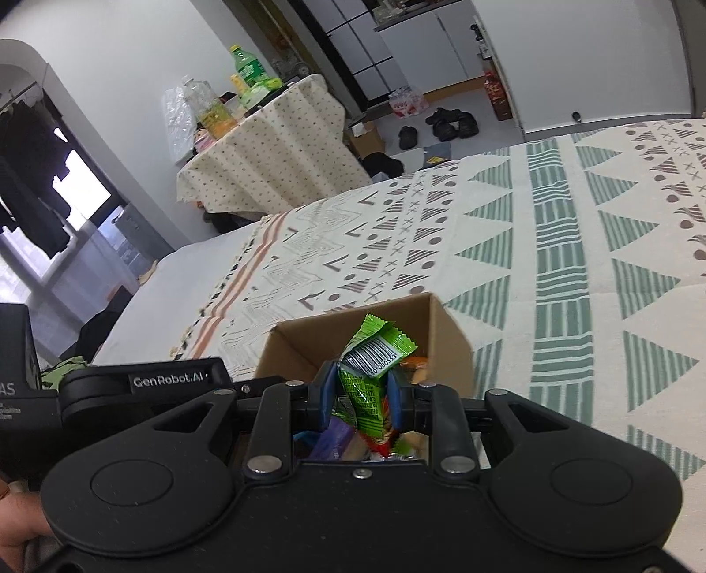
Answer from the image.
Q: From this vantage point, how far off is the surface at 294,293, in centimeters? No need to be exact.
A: 51 centimeters or so.
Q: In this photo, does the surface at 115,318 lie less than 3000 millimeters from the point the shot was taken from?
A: yes
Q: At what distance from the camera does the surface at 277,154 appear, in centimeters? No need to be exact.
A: Approximately 84 centimeters.
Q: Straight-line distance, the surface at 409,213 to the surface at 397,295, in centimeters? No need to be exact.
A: They're about 18 centimeters apart.
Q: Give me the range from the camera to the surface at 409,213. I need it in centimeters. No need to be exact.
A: I'd say 51 centimeters.
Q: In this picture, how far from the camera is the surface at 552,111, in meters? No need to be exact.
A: Close to 1.11 meters.
